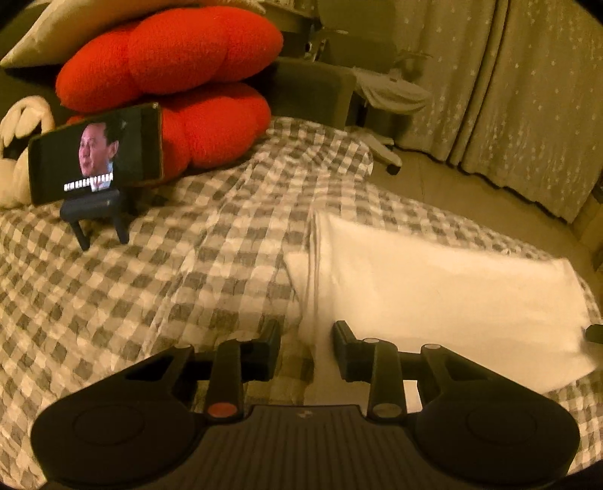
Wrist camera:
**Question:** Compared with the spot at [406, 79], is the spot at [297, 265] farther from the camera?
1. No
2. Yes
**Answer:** 1. No

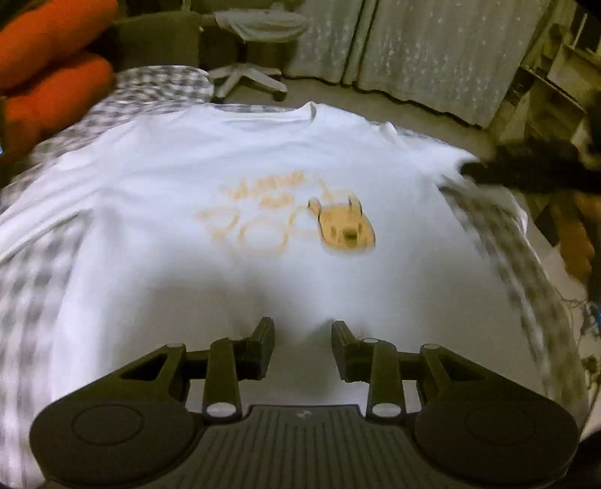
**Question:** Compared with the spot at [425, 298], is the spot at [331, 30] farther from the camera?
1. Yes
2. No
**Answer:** 1. Yes

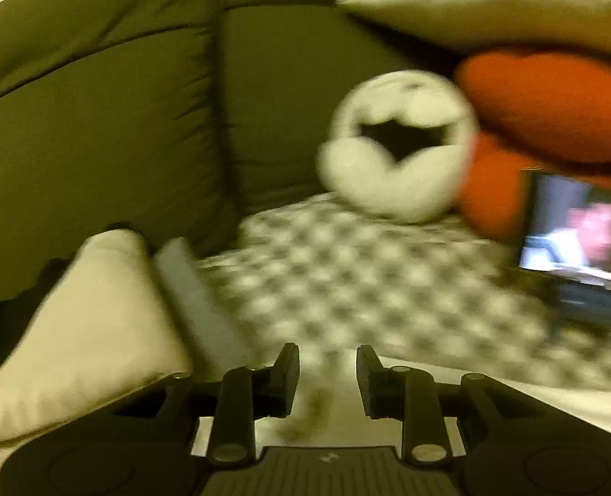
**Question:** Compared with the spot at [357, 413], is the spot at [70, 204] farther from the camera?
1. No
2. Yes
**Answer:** 2. Yes

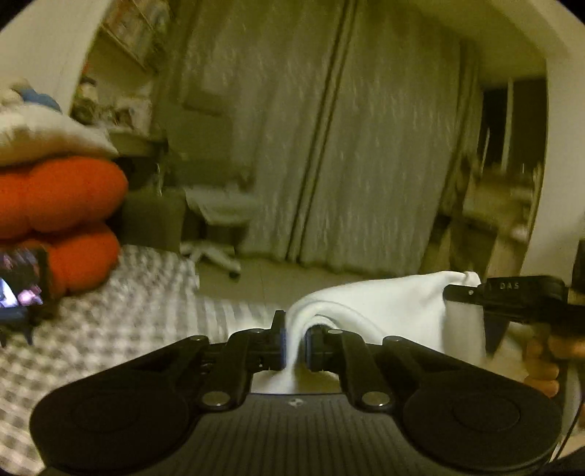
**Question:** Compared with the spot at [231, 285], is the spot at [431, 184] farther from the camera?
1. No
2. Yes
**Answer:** 2. Yes

